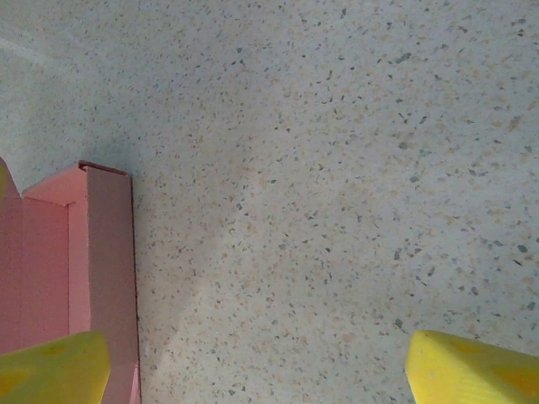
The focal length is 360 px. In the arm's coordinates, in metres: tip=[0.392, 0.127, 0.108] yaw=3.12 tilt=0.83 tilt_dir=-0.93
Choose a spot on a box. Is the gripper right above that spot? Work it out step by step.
Box: pixel (96, 268)
Spot straight below the gripper: (368, 314)
Error right in the picture ≈ -0.179 m
Error up in the picture ≈ 0.024 m
Picture right, in the arm's axes = (cos(yaw), sin(yaw)) = (cos(3.12), sin(3.12)) = (-1.000, 0.022)
Picture up, in the arm's axes = (-sin(yaw), cos(yaw)) = (-0.022, -1.000)
Move = error right × picture right + error up × picture up = -0.179 × (-1.000, 0.022) + 0.024 × (-0.022, -1.000) = (0.178, -0.028) m
Goal = tip + move = (0.392, 0.127) + (0.178, -0.028) = (0.570, 0.099) m
Length of the move = √(0.178² + (-0.028)²) = 0.180 m
Lined up (within 0.02 m)? 0.180 ≥ 0.02, so no
